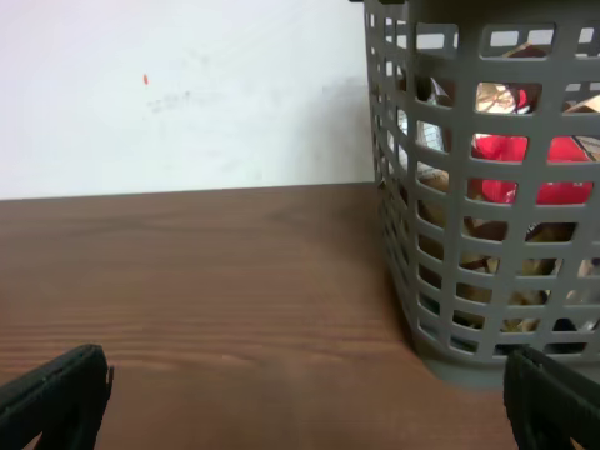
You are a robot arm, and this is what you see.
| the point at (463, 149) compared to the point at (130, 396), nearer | The point at (463, 149). |
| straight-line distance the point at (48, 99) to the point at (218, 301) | 16.3 in. |
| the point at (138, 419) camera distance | 11.2 in. |
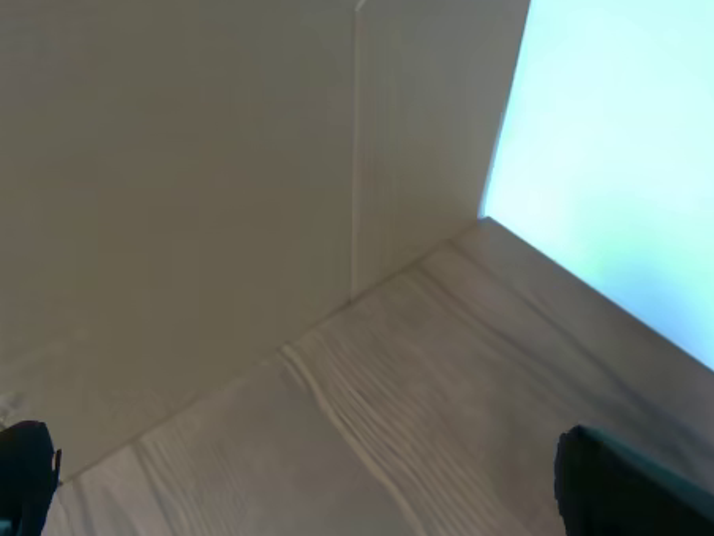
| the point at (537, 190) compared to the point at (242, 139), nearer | The point at (242, 139). |
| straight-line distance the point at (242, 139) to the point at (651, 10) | 14.3 in. |
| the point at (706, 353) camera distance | 23.0 in. |
